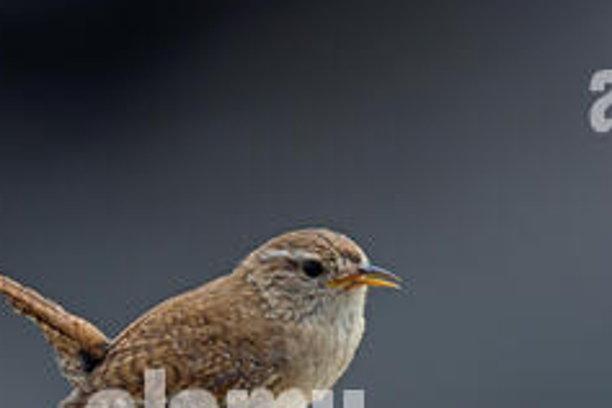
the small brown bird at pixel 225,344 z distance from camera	37.8cm
